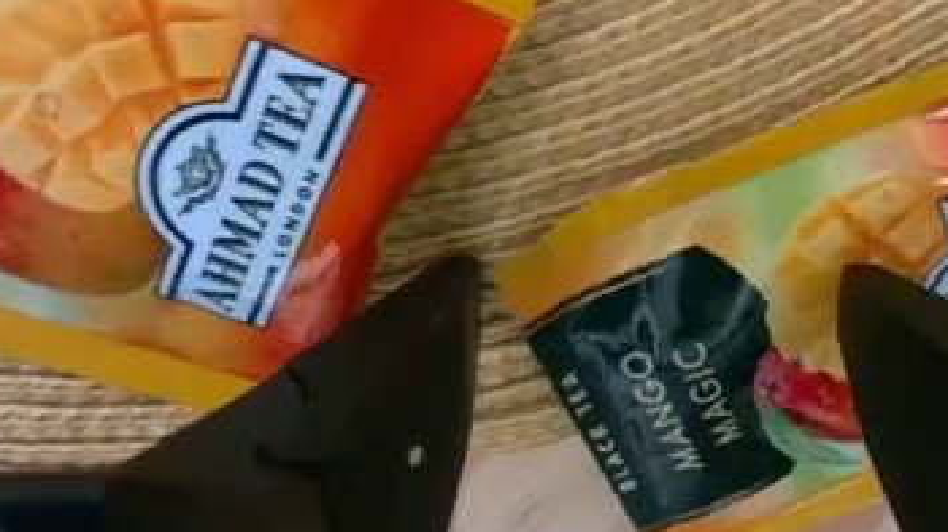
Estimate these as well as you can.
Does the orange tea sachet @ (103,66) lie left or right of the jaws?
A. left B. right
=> A
